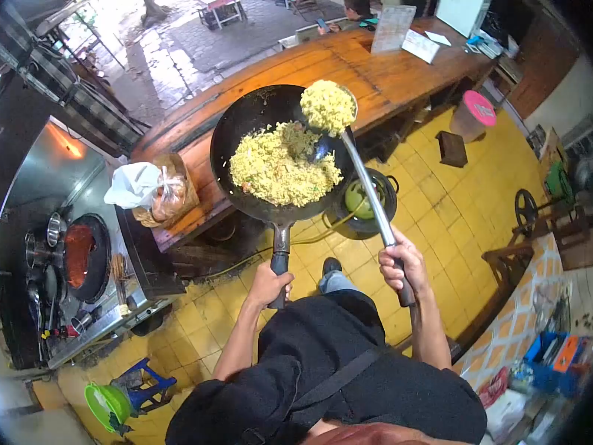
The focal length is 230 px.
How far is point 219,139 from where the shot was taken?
0.532 metres

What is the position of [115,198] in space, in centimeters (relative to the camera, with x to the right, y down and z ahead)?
(-50.1, -6.6, 48.4)

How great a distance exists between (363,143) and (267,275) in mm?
941

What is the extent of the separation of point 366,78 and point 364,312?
0.842 metres

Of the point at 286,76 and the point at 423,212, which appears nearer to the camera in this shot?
the point at 286,76

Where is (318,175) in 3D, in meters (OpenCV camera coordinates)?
(0.057, -0.122, 0.580)

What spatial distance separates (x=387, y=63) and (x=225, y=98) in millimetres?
729

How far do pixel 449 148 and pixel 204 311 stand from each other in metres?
2.085

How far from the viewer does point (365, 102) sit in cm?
73.6

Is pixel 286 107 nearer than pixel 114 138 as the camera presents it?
Yes

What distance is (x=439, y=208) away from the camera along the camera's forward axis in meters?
1.369

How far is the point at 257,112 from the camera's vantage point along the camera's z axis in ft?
1.837

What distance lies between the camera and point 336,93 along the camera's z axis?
46.1cm

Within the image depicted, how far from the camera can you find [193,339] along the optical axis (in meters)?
1.300

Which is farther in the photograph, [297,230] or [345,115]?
[297,230]

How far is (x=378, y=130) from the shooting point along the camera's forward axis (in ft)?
3.614

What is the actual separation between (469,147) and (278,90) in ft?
5.236

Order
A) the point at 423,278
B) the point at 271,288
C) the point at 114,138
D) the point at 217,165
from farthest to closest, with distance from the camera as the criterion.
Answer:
the point at 114,138
the point at 217,165
the point at 271,288
the point at 423,278

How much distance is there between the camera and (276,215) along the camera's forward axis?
0.569 m

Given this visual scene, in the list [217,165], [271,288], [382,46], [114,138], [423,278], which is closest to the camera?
[423,278]

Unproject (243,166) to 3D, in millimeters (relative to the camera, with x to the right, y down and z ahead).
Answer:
(-135, -146, 565)

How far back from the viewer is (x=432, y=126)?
1436mm

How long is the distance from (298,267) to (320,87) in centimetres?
110.6
